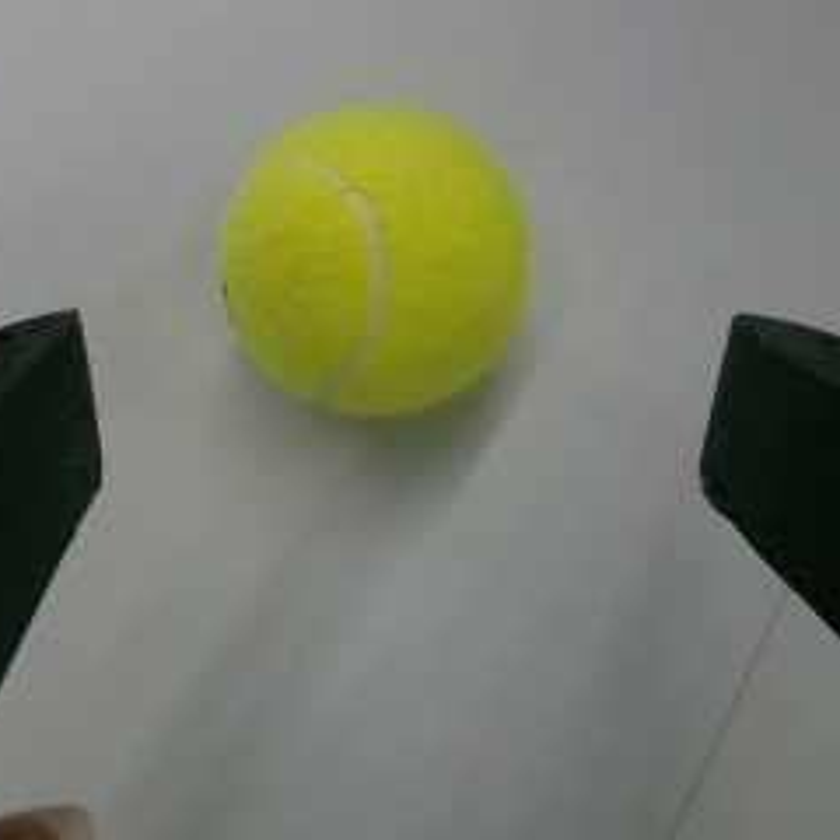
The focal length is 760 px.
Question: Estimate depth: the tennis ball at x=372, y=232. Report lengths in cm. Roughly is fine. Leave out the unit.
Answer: 14

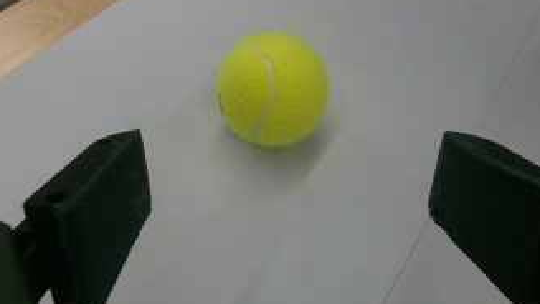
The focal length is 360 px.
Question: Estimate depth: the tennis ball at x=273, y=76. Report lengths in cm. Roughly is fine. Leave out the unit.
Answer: 19

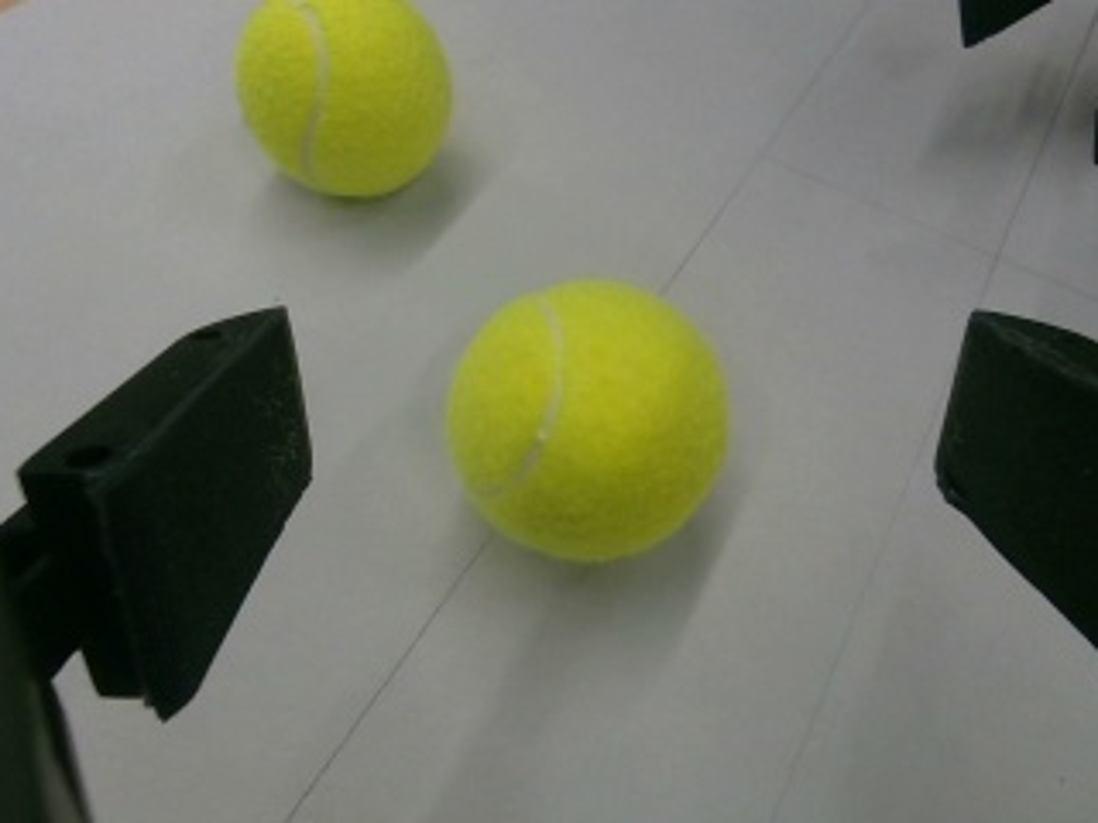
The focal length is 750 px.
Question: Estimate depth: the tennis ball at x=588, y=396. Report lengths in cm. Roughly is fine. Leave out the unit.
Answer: 15

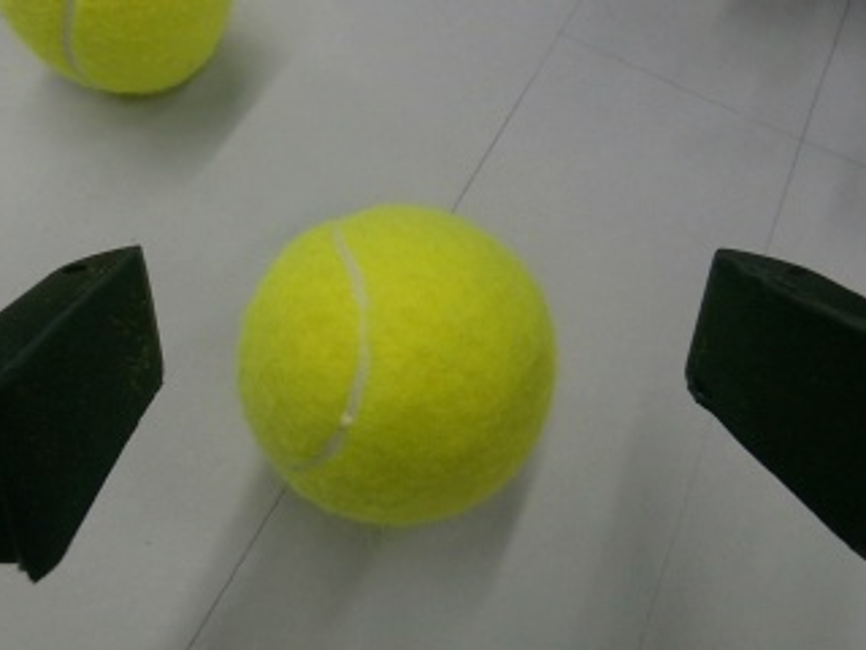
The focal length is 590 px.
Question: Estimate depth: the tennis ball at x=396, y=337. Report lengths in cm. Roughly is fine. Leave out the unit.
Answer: 10

